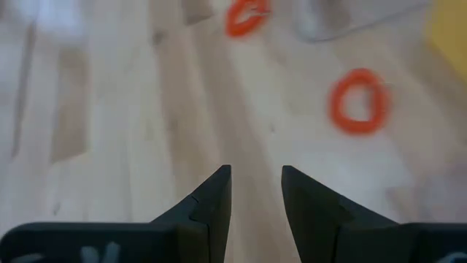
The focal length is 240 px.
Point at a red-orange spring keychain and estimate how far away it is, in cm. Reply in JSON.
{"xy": [237, 28], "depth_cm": 25.6}
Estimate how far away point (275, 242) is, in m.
0.17
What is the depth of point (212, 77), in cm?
24.2
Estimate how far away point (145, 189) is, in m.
0.21
